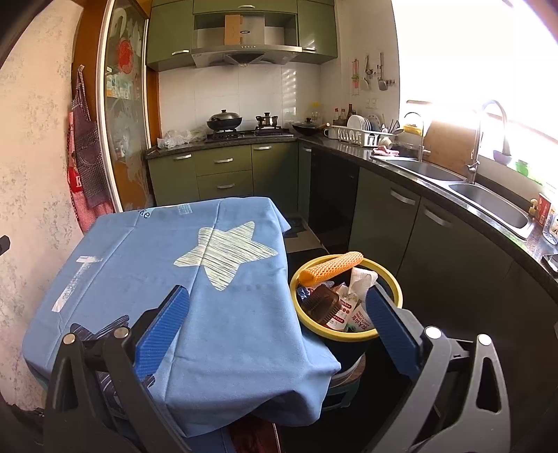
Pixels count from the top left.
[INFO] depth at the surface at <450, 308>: 0.49 meters.
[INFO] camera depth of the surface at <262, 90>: 1.82 meters.
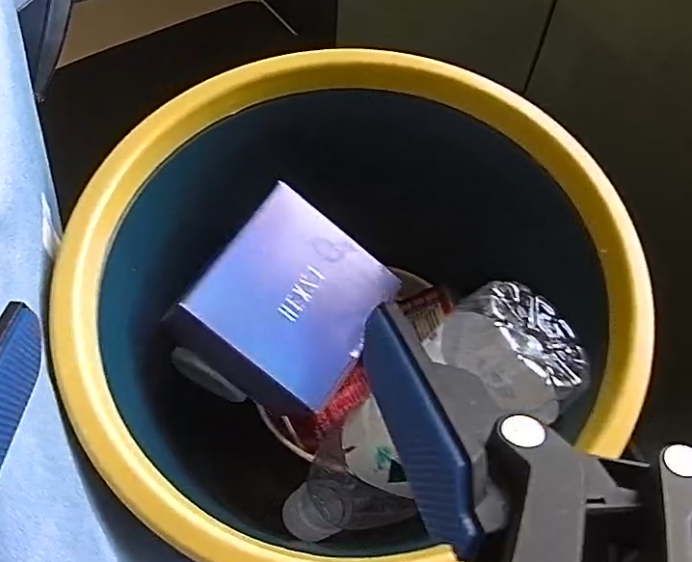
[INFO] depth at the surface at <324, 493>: 0.29 meters.
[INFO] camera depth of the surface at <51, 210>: 0.23 meters.
